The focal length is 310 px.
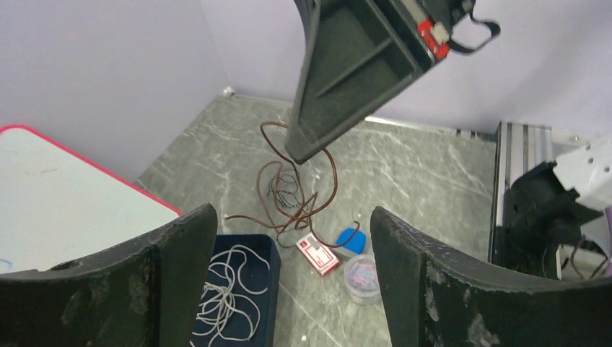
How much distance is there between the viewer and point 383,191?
0.589m

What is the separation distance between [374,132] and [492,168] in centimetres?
24.3

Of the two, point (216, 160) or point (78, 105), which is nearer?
point (78, 105)

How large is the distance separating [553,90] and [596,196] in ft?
1.087

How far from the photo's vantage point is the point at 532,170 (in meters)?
0.409

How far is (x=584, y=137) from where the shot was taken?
0.609 m

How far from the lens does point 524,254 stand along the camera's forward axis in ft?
1.510

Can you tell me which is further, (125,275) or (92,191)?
(92,191)

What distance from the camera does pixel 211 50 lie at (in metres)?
0.816

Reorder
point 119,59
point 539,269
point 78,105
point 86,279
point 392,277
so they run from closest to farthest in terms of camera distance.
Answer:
point 86,279 → point 392,277 → point 539,269 → point 78,105 → point 119,59

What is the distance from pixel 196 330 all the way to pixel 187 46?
617 mm

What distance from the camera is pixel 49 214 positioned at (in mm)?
455

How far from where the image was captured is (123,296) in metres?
0.074

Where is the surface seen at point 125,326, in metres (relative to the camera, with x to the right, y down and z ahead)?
(-0.043, 0.036, 0.074)

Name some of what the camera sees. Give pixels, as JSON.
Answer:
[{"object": "brown cable", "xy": [335, 179]}]

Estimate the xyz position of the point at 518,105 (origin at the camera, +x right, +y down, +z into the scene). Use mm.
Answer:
(434, -143, 626)

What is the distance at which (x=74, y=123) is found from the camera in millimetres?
554

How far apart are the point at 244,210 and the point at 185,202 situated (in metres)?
0.131
